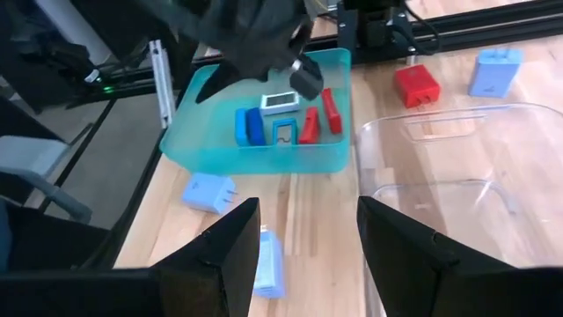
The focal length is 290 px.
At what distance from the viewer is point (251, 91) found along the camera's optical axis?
504mm

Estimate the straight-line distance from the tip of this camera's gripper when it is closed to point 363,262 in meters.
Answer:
0.222

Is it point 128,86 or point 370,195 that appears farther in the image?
point 128,86

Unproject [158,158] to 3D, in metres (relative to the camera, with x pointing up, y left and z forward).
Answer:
(-0.001, 0.212, 0.472)

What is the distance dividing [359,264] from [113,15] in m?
2.991

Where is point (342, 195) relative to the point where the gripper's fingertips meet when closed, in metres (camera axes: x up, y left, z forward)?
(-0.028, -0.059, 0.243)

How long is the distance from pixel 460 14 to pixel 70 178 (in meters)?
2.202

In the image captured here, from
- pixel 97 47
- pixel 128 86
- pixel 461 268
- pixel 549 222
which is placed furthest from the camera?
pixel 97 47

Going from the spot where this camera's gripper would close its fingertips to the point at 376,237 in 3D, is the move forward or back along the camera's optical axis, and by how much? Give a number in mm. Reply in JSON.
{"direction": "back", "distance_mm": 20}

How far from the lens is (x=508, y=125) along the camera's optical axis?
1.166ft

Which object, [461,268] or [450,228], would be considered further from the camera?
[450,228]

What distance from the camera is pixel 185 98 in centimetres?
44.6

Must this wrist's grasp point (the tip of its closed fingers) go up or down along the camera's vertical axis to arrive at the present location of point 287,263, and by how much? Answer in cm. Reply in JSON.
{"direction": "down", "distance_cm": 9.9}

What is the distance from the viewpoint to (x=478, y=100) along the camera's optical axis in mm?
390

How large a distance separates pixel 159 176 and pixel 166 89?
0.544 ft

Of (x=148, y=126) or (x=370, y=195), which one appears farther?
(x=148, y=126)

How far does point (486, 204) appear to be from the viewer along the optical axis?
305mm

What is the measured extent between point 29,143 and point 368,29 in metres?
0.827

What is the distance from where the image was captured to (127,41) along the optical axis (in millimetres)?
2611

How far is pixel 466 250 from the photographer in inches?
2.59

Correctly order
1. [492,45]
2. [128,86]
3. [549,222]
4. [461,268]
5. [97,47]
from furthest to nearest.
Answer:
1. [97,47]
2. [128,86]
3. [492,45]
4. [549,222]
5. [461,268]

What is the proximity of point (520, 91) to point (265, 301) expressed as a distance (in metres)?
0.426

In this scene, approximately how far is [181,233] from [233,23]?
28.8 cm

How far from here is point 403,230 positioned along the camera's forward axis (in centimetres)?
7.7

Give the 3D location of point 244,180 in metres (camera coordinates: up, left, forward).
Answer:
(-0.031, 0.060, 0.401)

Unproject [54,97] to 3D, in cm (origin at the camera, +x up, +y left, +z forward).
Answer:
(52.2, 198.6, 240.5)

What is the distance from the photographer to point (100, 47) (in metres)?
2.621
